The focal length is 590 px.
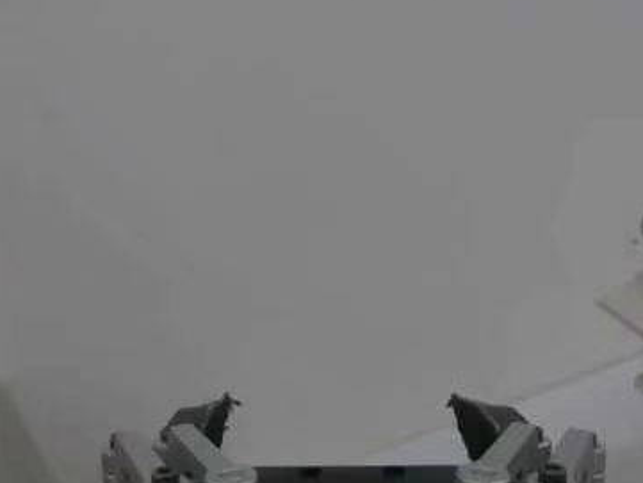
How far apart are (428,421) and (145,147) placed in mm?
466

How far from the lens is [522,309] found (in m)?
0.688

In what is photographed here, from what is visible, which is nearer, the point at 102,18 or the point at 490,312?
the point at 102,18

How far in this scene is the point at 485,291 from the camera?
684 millimetres

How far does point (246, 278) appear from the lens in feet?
2.236

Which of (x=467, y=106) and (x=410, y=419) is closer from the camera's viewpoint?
(x=467, y=106)

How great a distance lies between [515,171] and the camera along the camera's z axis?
0.661 meters

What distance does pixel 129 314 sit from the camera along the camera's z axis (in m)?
0.689

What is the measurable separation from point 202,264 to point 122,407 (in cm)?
21.0

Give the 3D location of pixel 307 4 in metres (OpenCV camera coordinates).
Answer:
(-0.015, -0.250, 0.633)

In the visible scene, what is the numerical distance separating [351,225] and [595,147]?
0.282 meters

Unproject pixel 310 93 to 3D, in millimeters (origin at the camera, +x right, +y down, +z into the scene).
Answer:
(-12, -160, 647)

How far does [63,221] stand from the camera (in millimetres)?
670

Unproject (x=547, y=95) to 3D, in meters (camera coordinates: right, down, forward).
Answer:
(0.245, -0.158, 0.647)

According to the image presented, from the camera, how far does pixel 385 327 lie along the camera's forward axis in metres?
0.691

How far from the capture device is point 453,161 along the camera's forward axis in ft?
2.162

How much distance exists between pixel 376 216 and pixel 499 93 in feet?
0.613

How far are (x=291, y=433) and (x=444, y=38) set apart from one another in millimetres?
491

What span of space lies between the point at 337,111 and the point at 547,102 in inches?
9.00

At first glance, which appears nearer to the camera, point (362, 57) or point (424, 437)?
point (362, 57)

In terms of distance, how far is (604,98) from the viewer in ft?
2.124
